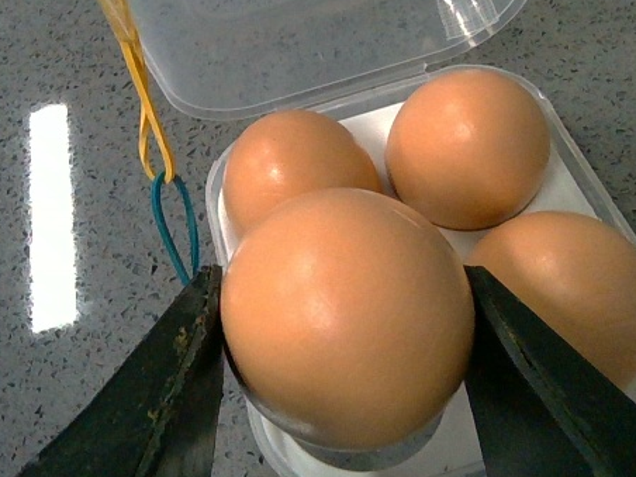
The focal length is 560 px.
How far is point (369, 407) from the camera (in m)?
0.078
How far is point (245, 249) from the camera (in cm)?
9.2
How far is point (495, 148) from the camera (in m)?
0.133
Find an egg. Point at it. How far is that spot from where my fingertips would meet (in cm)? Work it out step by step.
Where the fingertips would meet: pixel (327, 286), depth ≈ 10.0 cm
Egg: pixel (346, 307), depth ≈ 8.0 cm
Ahead = object depth − fingertip depth = 8.0 − 10.0 = -2.0 cm
Right of the fingertips ≈ 0.1 cm
Down from the fingertips ≈ -0.2 cm
Straight-line distance = √(ahead² + right² + down²) = √((-2.0)² + 0.1² + (-0.2)²) = 2.0 cm
